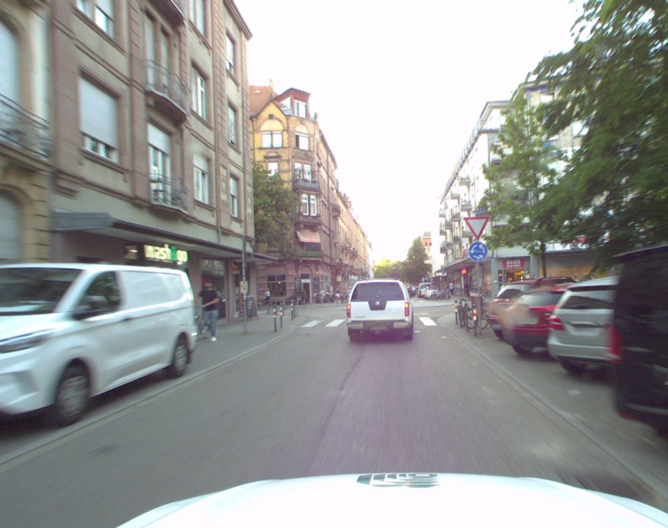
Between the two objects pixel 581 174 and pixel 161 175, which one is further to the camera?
pixel 161 175

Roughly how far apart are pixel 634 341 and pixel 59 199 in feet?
40.7

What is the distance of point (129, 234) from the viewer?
13942 millimetres

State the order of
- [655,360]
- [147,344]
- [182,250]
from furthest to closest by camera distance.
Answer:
[182,250] → [147,344] → [655,360]

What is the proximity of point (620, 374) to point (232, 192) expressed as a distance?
22990mm

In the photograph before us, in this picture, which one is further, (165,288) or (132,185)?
(132,185)

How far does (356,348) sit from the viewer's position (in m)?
12.4

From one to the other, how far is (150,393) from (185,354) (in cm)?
180

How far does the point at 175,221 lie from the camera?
60.6 feet

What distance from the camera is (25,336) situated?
5607mm

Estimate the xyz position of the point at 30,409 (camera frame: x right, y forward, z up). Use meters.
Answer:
(-3.14, 5.53, -1.52)

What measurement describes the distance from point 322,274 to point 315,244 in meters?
3.41

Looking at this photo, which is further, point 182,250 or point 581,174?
point 182,250

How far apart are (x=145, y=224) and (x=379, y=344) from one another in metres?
8.54

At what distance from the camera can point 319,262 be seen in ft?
167

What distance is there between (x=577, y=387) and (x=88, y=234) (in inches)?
467

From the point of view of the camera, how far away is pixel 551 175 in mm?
20643

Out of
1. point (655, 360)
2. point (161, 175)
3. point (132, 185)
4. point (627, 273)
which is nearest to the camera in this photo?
point (655, 360)

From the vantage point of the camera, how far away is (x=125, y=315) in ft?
23.8

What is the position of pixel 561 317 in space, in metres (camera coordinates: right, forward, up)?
(3.60, 7.36, -0.83)

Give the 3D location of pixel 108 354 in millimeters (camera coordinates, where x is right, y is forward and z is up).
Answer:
(-2897, 6798, -1190)

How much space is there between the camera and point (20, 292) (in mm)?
7737

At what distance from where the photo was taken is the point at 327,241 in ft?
195
